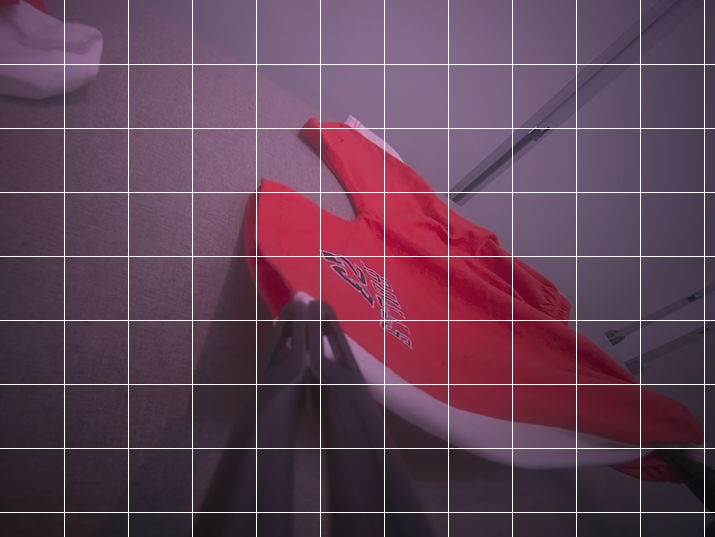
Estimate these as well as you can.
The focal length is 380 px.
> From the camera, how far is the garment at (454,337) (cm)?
23.4
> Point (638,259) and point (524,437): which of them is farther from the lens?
point (638,259)
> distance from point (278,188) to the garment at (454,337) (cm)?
13.7
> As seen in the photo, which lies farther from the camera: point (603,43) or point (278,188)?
point (603,43)
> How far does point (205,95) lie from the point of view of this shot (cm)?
25.8
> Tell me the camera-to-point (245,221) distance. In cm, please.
20.3
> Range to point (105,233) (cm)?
14.7
